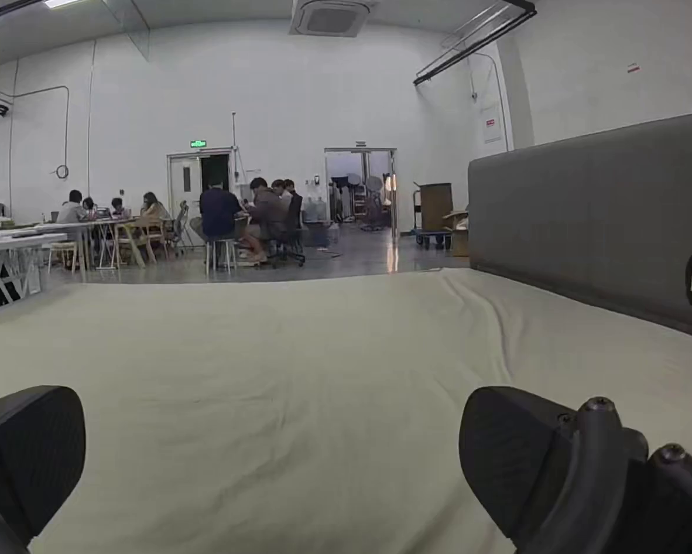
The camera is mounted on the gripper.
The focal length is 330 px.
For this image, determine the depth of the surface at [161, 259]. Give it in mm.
5095
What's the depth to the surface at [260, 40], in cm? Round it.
611
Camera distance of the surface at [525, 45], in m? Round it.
6.20
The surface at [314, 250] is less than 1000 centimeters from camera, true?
yes
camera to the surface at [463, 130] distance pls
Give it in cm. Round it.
793
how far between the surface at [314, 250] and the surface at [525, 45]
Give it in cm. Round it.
718
